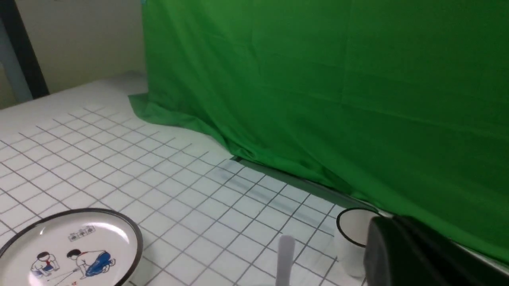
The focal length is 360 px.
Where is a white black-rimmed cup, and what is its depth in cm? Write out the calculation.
Location: (354, 217)
Edges: (344, 269), (360, 208)
Span in the image = √((360 - 344)² + (269 - 208)²) = 63 px
Actual span ≈ 9.4 cm
Distance = focal length × actual span / span in the image = 360 × 9.4 / 63 = 53.7 cm
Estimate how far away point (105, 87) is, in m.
1.008
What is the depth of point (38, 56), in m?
1.135
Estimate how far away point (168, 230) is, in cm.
58.1
